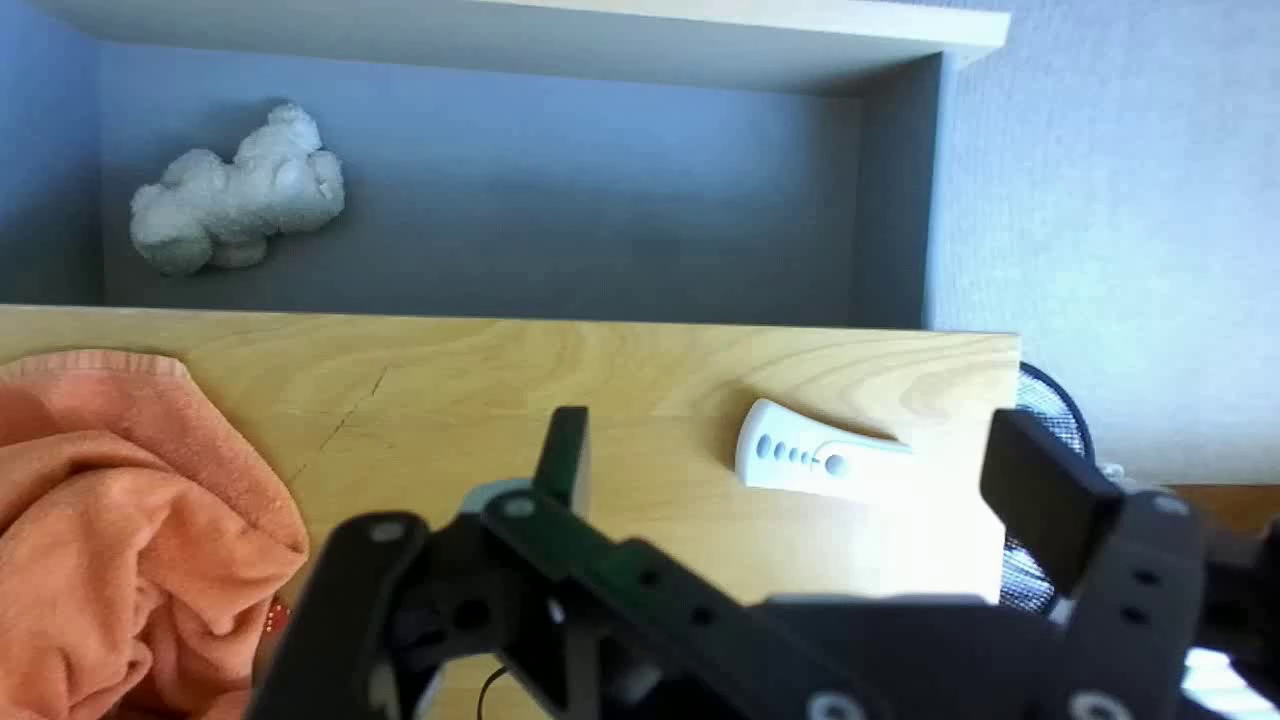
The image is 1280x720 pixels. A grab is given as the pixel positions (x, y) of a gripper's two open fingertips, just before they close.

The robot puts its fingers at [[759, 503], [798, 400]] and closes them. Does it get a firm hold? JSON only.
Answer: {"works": true}

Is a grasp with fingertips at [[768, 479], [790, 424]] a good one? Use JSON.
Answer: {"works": false, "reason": "too_narrow"}

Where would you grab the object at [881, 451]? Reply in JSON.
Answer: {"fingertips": [[805, 509], [838, 413]]}

